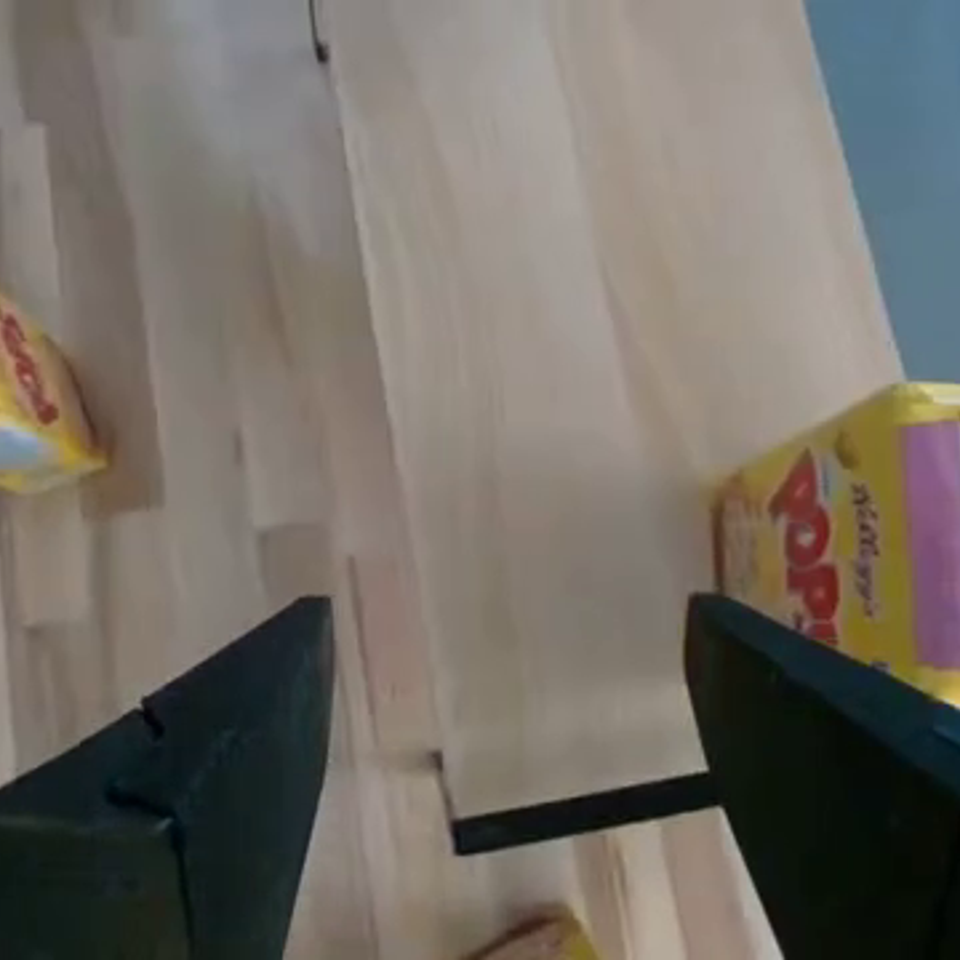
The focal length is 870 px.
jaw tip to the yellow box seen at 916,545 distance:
5.0 inches
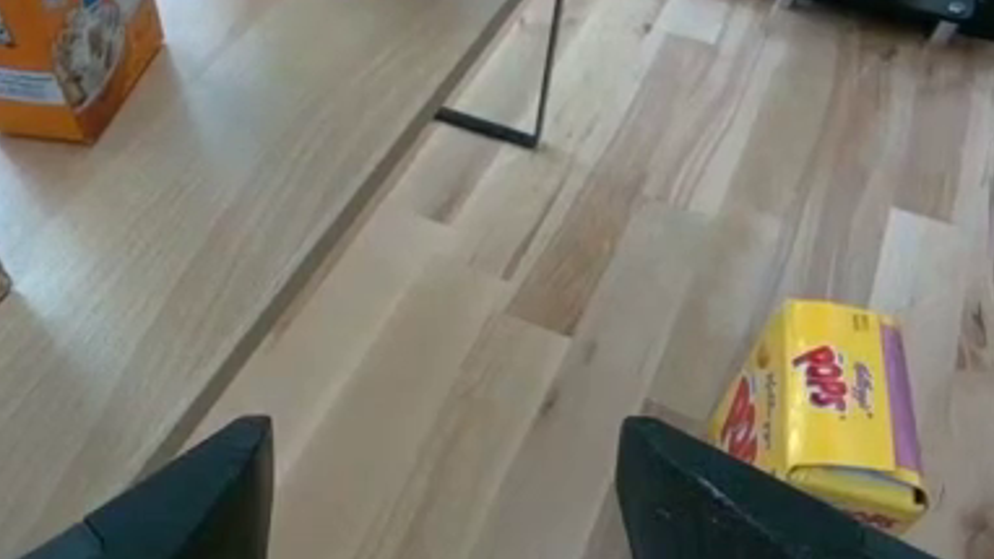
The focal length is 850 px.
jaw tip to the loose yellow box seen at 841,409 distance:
8.0 inches
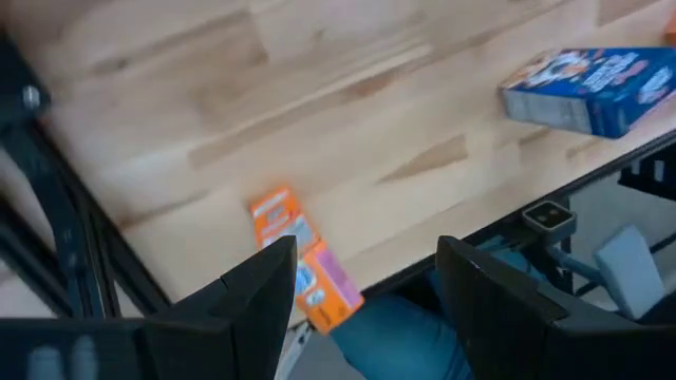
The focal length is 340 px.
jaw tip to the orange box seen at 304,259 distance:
5.1 inches
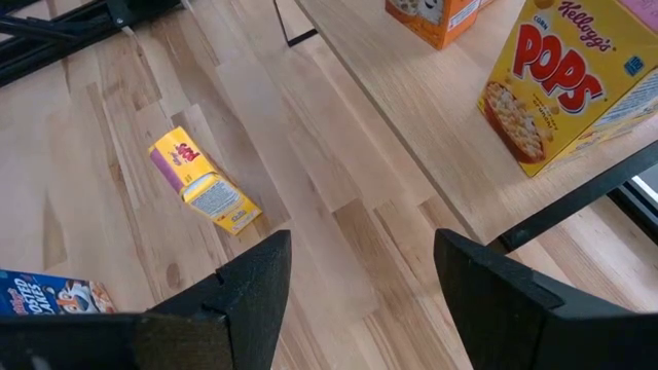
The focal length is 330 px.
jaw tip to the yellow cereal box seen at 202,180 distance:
8.8 inches
